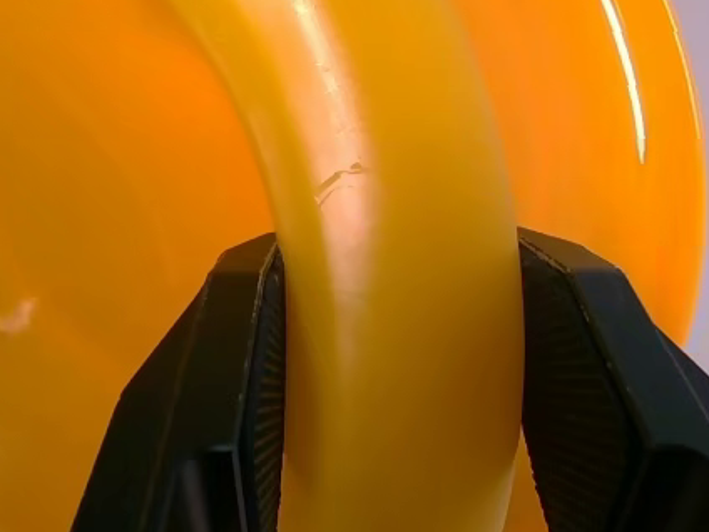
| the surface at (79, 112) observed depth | 12.0 cm |
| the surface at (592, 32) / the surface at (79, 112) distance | 12.6 cm |
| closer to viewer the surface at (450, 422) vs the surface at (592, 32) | the surface at (450, 422) |
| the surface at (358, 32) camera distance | 7.9 cm |
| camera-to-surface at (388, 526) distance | 7.9 cm |
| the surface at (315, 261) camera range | 8.0 cm |
